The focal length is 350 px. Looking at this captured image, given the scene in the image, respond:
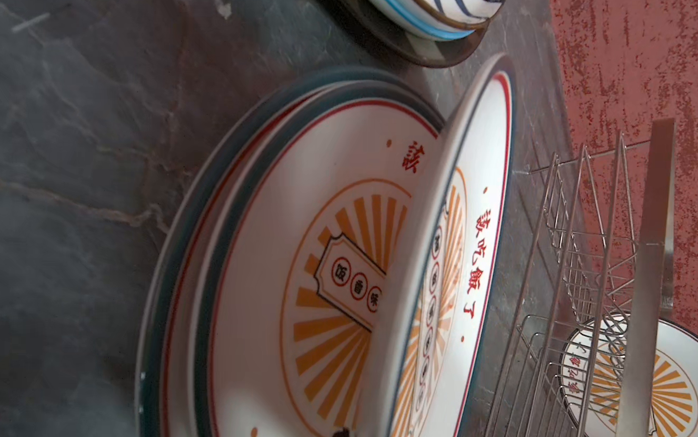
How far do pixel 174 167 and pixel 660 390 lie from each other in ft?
1.75

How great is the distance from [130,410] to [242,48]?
121 mm

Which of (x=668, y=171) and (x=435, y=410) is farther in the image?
(x=668, y=171)

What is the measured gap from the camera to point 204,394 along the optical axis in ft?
0.30

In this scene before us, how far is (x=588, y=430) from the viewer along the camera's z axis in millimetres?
378

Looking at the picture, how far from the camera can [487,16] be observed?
0.647 feet

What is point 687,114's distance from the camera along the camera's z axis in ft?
1.42

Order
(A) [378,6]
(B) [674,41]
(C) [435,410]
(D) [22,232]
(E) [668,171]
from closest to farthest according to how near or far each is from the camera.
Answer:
(D) [22,232], (A) [378,6], (C) [435,410], (E) [668,171], (B) [674,41]

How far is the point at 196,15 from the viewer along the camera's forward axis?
0.412 ft

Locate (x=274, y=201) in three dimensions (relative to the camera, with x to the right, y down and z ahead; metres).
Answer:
(-0.023, -0.004, 0.110)

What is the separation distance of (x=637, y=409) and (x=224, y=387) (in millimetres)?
213

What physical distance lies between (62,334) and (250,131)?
73mm

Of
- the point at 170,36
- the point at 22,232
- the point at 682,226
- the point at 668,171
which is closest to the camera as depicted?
the point at 22,232

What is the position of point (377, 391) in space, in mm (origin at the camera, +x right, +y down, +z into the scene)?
(6, 34, 72)

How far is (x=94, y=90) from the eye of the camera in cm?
10.4

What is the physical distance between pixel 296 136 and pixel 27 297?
0.267 ft

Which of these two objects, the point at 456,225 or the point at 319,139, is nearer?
the point at 319,139

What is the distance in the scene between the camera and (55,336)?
96mm

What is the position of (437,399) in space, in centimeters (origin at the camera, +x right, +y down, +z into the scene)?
(4.9, 9.3, 18.7)

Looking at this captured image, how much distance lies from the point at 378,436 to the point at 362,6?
0.474ft

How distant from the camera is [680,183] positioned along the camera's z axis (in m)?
0.48

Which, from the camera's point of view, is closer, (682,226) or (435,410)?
(435,410)

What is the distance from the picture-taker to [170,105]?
119mm
